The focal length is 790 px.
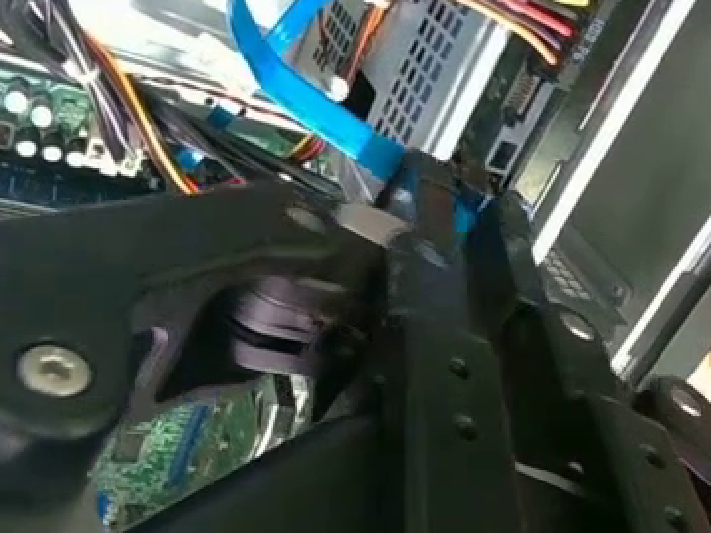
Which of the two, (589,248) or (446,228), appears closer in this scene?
(446,228)

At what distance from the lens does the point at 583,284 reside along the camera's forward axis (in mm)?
273

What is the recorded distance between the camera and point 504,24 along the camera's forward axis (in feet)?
0.613

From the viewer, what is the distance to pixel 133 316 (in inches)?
3.34

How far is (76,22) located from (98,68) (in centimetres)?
1.6

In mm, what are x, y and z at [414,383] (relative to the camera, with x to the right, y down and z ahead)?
(7, 13, 87)

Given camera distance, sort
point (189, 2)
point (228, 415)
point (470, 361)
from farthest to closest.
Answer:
point (228, 415), point (189, 2), point (470, 361)

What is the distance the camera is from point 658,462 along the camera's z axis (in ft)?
0.304

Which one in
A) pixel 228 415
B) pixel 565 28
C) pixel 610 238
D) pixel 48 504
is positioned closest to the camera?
pixel 48 504

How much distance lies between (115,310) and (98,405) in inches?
0.55

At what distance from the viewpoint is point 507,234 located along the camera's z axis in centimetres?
14.7

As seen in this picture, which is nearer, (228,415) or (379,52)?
(379,52)

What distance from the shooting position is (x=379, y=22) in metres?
0.253

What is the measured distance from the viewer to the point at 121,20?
0.309 metres

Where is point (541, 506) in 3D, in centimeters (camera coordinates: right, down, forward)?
(2.2, 2.8, 9.0)

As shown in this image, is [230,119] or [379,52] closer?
[379,52]

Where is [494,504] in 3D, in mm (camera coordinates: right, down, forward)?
(13, 23, 75)

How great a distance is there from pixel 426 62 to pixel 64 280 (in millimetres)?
159

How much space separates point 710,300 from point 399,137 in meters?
0.103

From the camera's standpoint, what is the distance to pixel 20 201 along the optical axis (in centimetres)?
29.0

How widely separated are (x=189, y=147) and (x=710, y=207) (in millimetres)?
177

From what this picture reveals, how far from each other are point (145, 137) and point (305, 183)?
2.25 inches

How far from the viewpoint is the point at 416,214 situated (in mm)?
131
